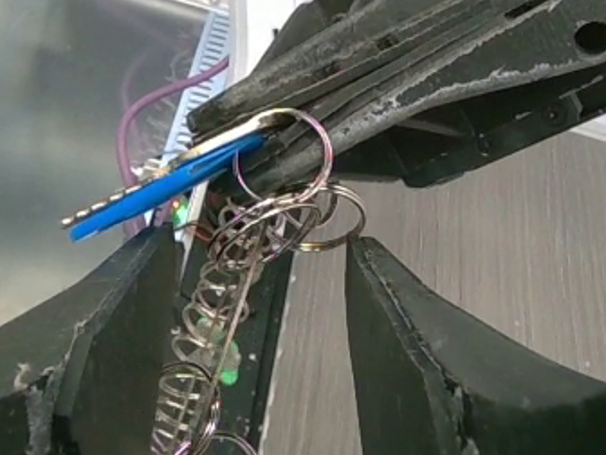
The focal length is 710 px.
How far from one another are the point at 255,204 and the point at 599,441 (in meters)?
0.088

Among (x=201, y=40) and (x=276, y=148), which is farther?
(x=201, y=40)

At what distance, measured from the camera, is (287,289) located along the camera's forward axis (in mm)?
630

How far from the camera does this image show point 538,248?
72.7cm

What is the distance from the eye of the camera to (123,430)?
10.3 cm

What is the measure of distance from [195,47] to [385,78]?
0.644 meters

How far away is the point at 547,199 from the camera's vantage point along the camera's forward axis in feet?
2.512

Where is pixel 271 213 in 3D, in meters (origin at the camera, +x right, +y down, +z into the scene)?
(-0.006, -0.003, 0.128)

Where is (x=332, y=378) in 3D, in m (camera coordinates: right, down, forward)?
(0.024, 0.123, 0.599)

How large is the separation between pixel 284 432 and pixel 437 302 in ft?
1.593

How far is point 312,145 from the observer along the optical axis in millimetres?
126

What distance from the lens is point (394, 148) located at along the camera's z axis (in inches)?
7.37

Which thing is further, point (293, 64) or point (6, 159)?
point (6, 159)

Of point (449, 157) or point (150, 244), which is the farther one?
point (449, 157)

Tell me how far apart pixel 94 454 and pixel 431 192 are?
66.7cm

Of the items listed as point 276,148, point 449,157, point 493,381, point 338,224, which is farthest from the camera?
point 338,224

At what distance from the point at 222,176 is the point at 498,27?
0.207 feet

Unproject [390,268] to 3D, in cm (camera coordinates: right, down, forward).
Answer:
(1.4, 0.7, 12.0)

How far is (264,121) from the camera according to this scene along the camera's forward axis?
0.402 feet

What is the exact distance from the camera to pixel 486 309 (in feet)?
2.209

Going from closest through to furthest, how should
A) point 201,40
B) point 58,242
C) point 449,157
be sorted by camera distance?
1. point 449,157
2. point 58,242
3. point 201,40

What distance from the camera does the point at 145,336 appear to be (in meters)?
0.119

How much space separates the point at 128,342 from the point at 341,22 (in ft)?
0.230
